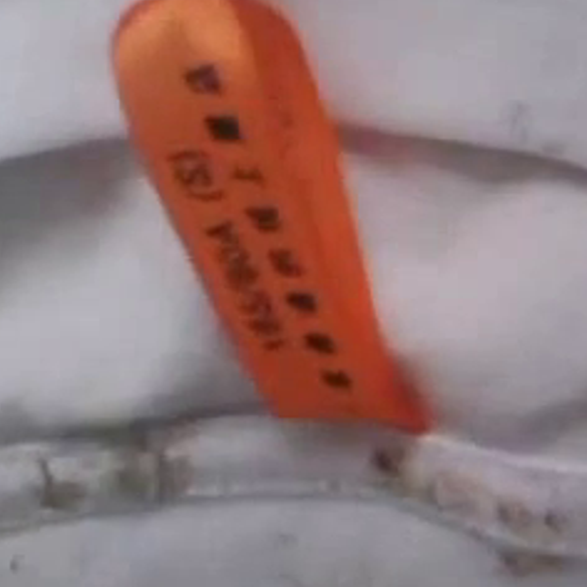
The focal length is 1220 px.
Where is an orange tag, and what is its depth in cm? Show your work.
Location: (235, 140)
Opposite edges: (187, 249), (345, 188)
Size in pixels = sqrt((345 - 187)^2 + (249 - 188)^2) = 169 px
Physical size: about 1.6 cm
Depth = focal length * physical size / size in pixels = 1220 * 1.6 / 169 = 11.6 cm
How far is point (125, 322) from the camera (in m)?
0.136
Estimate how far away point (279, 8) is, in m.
0.123
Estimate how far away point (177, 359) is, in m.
0.136
